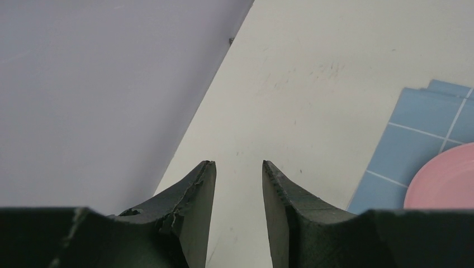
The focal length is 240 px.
[INFO] forward distance from fingertips along the gripper's pointing direction to the pink plate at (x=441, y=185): 6.8 centimetres
[INFO] lateral move to align with the pink plate: 26.0 centimetres to the right
